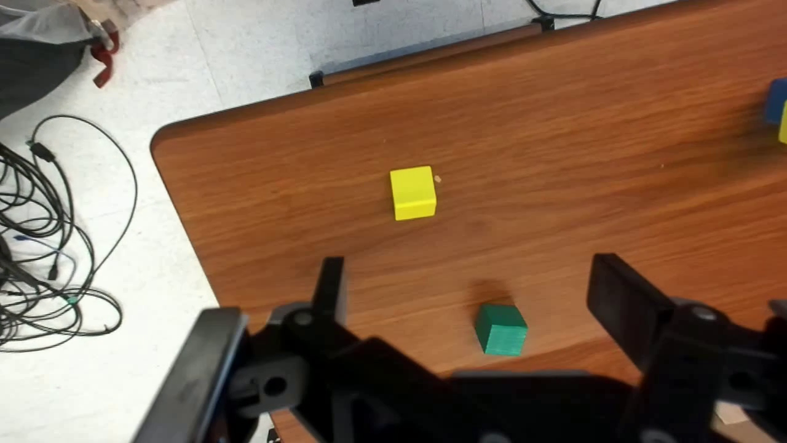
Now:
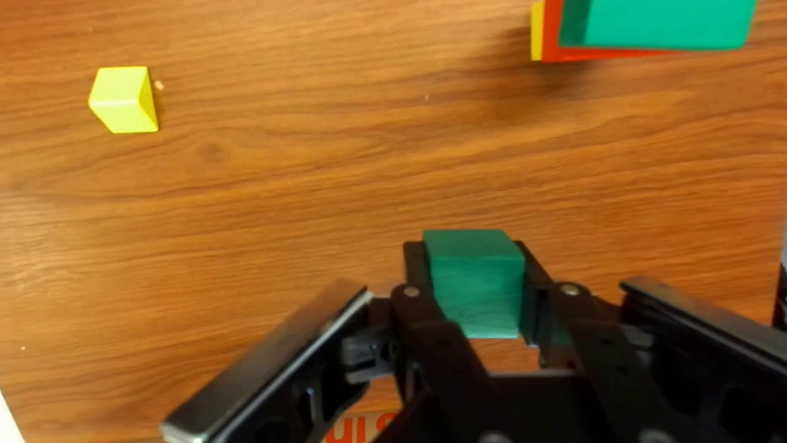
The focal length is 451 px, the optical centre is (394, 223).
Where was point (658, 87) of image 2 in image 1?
out of view
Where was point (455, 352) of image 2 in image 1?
on the gripper
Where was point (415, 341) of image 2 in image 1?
on the gripper
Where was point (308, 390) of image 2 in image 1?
on the gripper
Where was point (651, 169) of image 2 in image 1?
out of view
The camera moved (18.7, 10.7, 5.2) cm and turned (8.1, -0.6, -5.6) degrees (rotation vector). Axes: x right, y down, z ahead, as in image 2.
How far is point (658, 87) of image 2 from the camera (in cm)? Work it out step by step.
Same point in image 1: out of view, so can't triangulate
Depth by eye: about 28.6 cm
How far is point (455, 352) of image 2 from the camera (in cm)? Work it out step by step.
Same point in image 1: it moves with the camera, so can't triangulate
Depth by eye: about 9.4 cm
